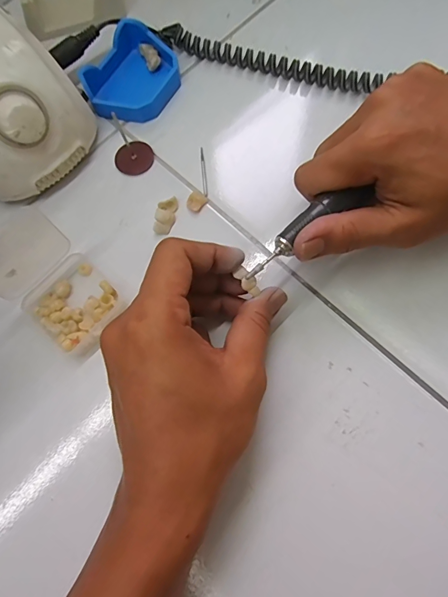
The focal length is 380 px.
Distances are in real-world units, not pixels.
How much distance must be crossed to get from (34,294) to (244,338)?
151 mm

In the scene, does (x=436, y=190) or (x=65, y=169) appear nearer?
(x=436, y=190)

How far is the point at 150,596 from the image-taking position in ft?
0.559

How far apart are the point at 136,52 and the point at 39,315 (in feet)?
0.793

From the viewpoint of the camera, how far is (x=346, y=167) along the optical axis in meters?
0.218

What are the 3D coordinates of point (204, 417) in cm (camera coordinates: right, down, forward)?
(-0.9, 5.6, 17.8)

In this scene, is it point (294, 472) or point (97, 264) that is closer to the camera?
point (294, 472)

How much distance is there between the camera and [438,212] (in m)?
0.211

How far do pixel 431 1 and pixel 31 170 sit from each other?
49.1cm

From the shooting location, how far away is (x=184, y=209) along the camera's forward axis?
0.934 ft

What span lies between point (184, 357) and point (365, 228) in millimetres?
127

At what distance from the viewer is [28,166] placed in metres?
0.268

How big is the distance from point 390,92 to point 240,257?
0.125 meters

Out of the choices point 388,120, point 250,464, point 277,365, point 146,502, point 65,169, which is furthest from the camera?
point 65,169

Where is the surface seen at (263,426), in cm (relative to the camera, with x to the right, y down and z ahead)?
(2.4, 8.0, 23.6)

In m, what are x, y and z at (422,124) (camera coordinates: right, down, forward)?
(0.106, -0.093, 0.202)

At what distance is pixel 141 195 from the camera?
0.956 feet

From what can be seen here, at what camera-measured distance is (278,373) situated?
9.73 inches

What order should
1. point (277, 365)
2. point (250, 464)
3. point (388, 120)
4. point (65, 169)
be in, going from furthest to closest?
point (65, 169) → point (277, 365) → point (250, 464) → point (388, 120)

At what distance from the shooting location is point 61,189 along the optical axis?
29.6 centimetres

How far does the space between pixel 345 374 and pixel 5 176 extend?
0.270m

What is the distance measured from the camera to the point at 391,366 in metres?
0.244

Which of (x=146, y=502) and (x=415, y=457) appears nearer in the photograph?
(x=146, y=502)
